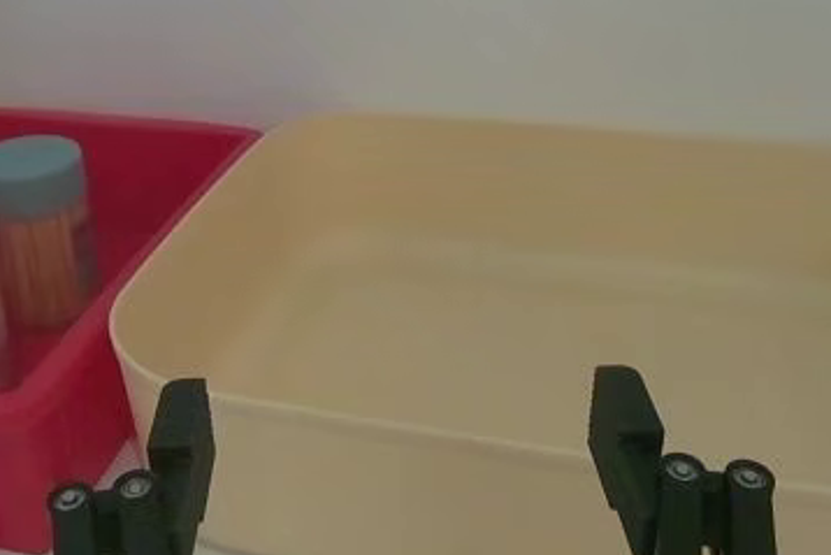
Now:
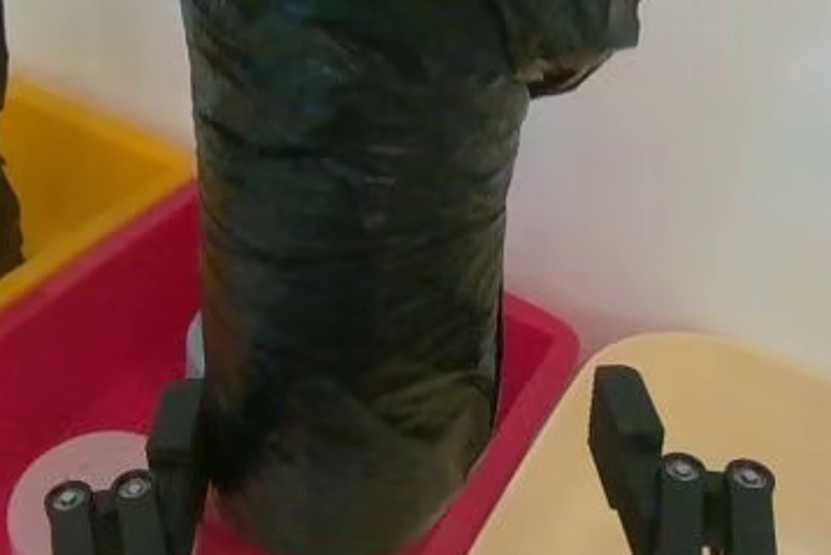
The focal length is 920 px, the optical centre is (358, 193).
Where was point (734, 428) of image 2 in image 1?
[383, 174]
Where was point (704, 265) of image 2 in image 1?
[330, 64]
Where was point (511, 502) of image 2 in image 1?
[209, 198]
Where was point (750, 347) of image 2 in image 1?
[375, 111]
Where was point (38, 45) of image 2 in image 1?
out of view
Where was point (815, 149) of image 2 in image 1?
out of view
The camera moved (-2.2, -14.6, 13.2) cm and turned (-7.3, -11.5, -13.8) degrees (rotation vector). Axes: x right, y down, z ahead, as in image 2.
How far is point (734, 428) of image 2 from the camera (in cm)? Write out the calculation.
Same point in image 1: (383, 174)
Lens distortion: small
Corrected for the turn = (383, 174) rotated by (7.3, 11.5, 13.8) degrees = (589, 84)
Parallax in y = 84 - 428 = -344 px
Pixels from centre = 84 - 193 = -109 px
Depth = (focal length * move down - pixels from centre * move ahead) / parallax = (920 * (-14.6) - (-109) * 13.2) / (-344) = (-13432 - (-1438.8)) / (-344) = -11993.2 / (-344) = 34.9 cm
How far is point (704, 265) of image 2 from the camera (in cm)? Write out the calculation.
Same point in image 1: (330, 64)
Lens distortion: small
Corrected for the turn = (330, 64) rotated by (7.3, 11.5, 13.8) degrees = (564, -41)
Parallax in y = -41 - 265 = -306 px
Pixels from centre = -41 - 193 = -234 px
Depth = (focal length * move down - pixels from centre * move ahead) / parallax = (920 * (-14.6) - (-234) * 13.2) / (-306) = (-13432 - (-3088.8)) / (-306) = -10343.2 / (-306) = 33.8 cm
